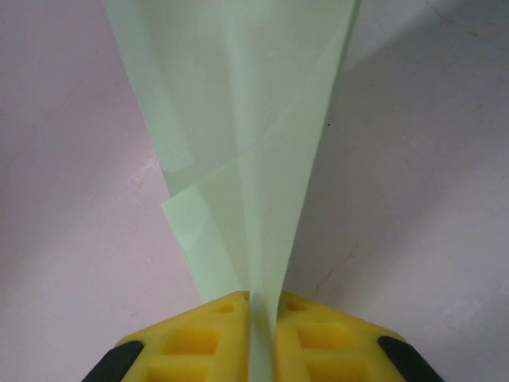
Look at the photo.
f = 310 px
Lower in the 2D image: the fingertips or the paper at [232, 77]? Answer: The fingertips.
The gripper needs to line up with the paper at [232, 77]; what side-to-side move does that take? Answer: Left by 0.011 metres.
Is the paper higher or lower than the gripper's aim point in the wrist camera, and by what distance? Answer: Up by 0.059 metres.
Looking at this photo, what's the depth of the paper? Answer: 0.121 metres.
